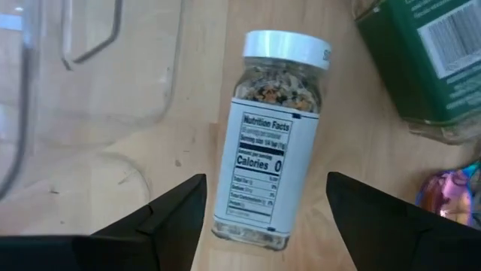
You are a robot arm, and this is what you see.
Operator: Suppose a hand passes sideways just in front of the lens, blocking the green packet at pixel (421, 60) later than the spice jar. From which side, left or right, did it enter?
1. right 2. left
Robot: 2. left
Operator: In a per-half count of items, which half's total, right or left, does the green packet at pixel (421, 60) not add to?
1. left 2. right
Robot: 1. left
